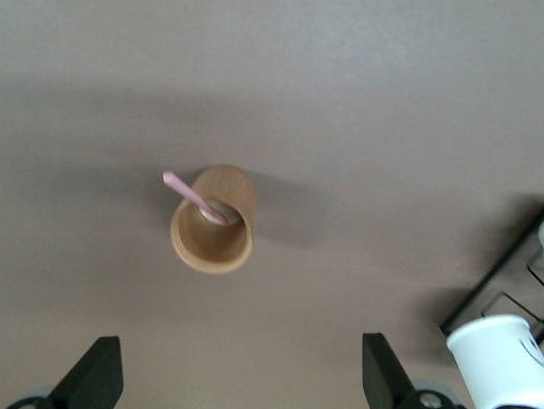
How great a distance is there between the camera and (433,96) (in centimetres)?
46.9

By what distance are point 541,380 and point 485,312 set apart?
14.7cm

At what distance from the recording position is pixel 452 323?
56.4cm

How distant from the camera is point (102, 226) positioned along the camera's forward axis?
52.6 centimetres

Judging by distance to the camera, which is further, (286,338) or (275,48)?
(286,338)

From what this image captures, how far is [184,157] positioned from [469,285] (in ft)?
1.35

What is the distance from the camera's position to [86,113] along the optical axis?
1.564 feet

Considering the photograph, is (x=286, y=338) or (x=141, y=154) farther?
(x=286, y=338)

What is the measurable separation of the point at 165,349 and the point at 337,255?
0.922 ft

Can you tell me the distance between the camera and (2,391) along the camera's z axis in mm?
622

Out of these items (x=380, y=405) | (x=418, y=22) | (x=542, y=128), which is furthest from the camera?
(x=542, y=128)

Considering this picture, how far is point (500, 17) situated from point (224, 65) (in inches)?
12.13

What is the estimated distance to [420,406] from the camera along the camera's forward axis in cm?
10.3

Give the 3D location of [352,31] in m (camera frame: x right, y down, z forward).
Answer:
(0.089, -0.192, 0.445)

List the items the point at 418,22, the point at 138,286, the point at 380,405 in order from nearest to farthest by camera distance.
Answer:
the point at 380,405, the point at 418,22, the point at 138,286

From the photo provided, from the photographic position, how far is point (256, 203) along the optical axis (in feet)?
1.69

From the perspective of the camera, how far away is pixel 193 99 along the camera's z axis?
0.47 metres

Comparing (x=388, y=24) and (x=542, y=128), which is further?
(x=542, y=128)

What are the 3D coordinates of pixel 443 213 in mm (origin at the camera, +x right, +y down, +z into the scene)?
(218, 11, 518)

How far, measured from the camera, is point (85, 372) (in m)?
0.12

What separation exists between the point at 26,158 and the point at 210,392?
1.363 ft

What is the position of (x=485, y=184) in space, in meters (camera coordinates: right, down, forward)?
(0.264, -0.024, 0.505)

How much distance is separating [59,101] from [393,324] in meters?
0.52
